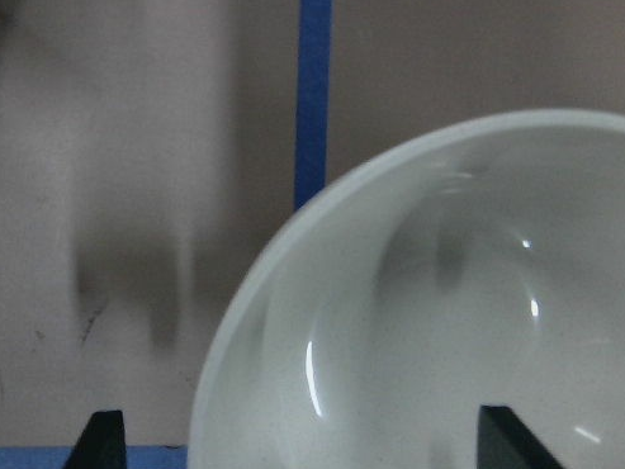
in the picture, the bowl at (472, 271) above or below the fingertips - Above
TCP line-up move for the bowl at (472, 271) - Right: 6 cm, up: 3 cm
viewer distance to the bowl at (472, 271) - 20 cm
